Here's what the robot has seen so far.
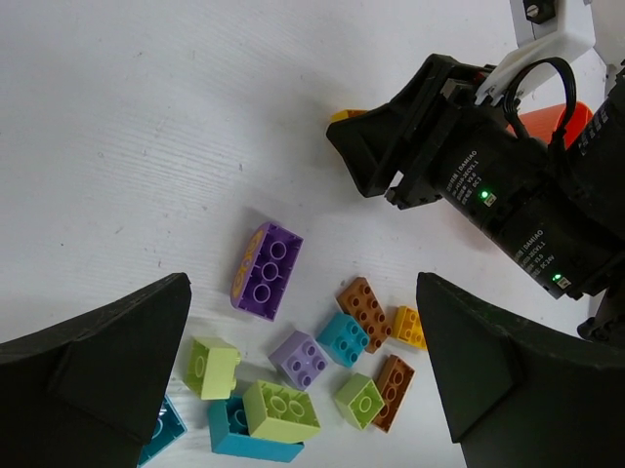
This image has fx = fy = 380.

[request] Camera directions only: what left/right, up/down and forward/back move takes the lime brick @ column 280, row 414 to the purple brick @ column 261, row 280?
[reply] left: 1.5 cm, then up: 8.9 cm, then forward: 1.4 cm
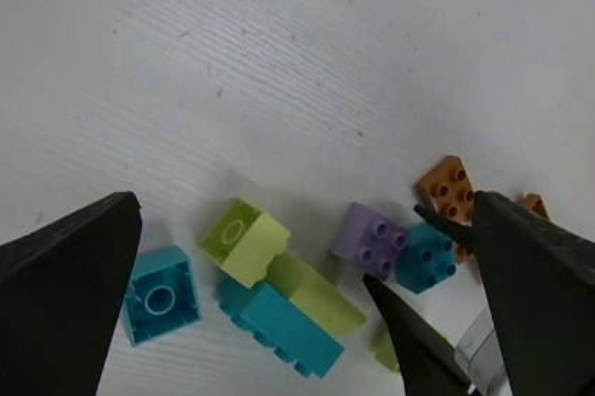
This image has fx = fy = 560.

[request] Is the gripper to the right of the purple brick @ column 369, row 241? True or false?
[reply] false
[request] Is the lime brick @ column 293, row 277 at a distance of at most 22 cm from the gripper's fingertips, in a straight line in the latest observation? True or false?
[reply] true
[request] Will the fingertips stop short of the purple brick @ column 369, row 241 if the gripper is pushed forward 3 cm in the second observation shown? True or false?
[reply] true
